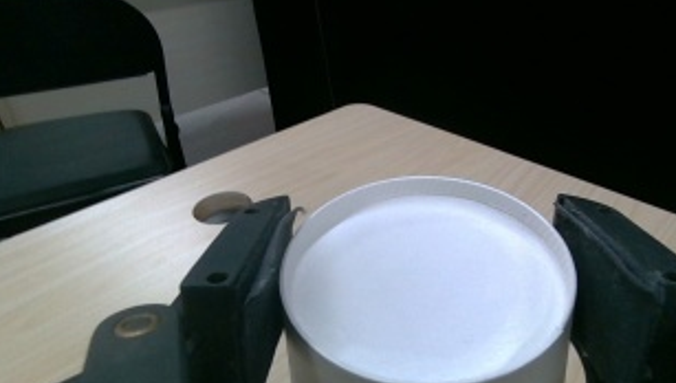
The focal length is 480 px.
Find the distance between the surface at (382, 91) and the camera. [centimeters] Approximately 139.0 centimeters.
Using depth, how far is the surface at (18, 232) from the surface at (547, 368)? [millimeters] Approximately 1022 millimeters.
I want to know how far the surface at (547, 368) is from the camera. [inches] Approximately 2.9 inches.
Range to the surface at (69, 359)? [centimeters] Approximately 28.6 centimeters.
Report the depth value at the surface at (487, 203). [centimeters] Approximately 10.3 centimeters.
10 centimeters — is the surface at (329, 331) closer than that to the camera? Yes.
